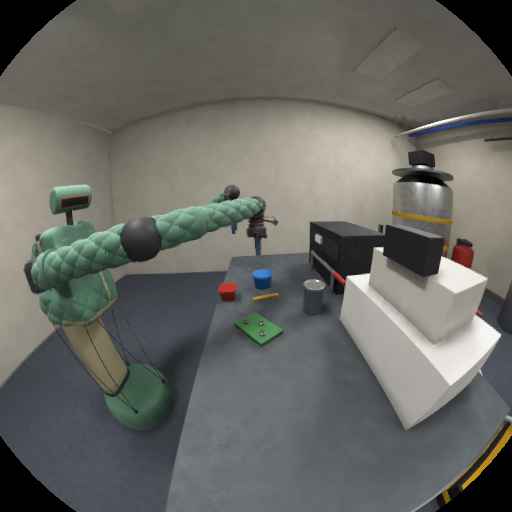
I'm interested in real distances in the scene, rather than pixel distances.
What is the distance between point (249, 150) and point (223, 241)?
168.1 cm

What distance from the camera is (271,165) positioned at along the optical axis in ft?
9.727

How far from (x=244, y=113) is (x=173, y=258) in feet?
9.886

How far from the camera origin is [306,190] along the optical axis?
310.1 cm

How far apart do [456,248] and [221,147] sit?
401.6cm

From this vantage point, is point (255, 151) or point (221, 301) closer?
point (221, 301)

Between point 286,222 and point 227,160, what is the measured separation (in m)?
1.504

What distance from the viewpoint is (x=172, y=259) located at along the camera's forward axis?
3.429 m

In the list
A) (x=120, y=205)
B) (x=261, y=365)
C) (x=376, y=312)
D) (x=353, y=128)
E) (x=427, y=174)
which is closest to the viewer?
(x=376, y=312)

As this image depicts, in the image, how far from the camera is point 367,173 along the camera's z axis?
298.6 cm

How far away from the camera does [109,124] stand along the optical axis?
221.2cm

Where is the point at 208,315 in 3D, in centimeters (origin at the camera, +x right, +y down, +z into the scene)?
(-57.0, 71.3, 213.6)

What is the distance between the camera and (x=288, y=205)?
3.179 meters

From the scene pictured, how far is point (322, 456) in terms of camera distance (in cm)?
19.8

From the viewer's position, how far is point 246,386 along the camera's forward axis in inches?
15.85

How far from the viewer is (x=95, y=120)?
1847 mm

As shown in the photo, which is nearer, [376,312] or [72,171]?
[376,312]

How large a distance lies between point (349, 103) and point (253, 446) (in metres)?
4.274

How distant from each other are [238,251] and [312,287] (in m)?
2.804

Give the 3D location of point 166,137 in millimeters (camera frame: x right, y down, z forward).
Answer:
(-1650, -2185, 2725)

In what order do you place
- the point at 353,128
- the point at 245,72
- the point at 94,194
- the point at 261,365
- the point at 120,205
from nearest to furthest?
1. the point at 261,365
2. the point at 245,72
3. the point at 94,194
4. the point at 353,128
5. the point at 120,205

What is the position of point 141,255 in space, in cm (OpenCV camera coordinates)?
(-27.0, -0.1, 38.9)

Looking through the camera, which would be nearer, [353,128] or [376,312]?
[376,312]
